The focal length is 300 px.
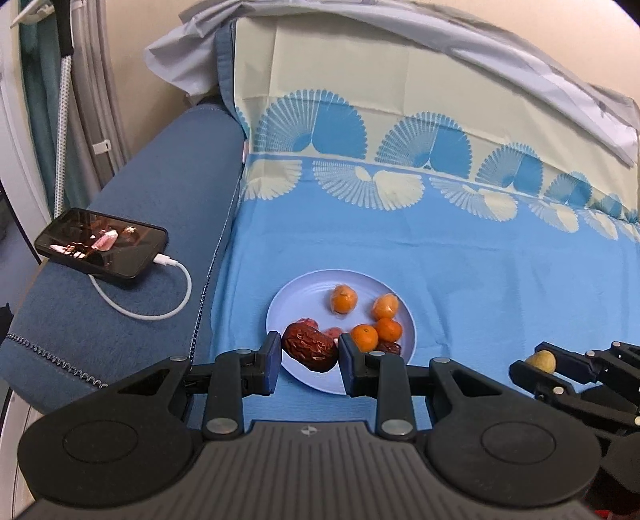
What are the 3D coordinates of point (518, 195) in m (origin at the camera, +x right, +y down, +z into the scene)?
(0.630, -0.218, 0.727)

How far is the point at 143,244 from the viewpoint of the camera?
260 mm

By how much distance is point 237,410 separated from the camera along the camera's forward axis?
66 millimetres

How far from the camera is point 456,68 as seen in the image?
0.550 m

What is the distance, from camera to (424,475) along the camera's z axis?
0.142 ft

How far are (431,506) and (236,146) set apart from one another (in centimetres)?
64.1

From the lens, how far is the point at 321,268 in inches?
19.23

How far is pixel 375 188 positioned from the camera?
2.189 ft

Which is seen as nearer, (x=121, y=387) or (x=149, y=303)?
(x=121, y=387)

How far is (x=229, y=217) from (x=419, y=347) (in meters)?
0.388

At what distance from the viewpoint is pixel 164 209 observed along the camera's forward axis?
334 millimetres

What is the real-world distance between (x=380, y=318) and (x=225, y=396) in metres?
0.352

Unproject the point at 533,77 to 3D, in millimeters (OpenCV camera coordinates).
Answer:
(617, -525, 521)

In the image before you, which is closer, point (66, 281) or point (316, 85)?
point (66, 281)

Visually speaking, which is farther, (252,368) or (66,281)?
(66,281)

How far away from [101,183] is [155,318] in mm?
750

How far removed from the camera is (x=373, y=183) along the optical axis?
0.680 metres

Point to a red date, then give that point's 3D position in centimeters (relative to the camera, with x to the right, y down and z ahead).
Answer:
[310, 347], at (-0.1, 3.7, 13.3)
